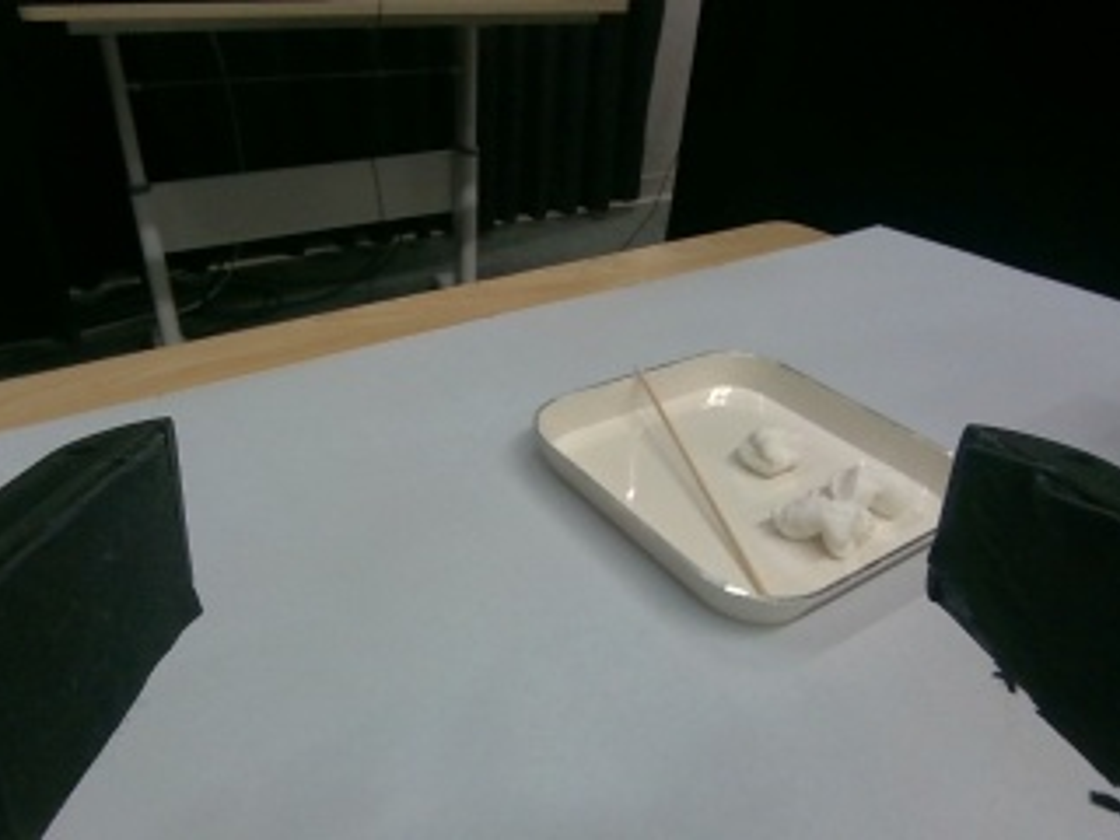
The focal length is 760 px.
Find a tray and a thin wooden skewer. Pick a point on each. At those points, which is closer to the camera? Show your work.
Tray: pixel (729, 393), depth ≈ 40.2 cm
Thin wooden skewer: pixel (729, 537), depth ≈ 30.4 cm
Depths: 30.4 < 40.2
Closer to the camera: thin wooden skewer
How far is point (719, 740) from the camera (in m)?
0.228
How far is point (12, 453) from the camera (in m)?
0.348
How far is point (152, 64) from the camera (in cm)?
159.6
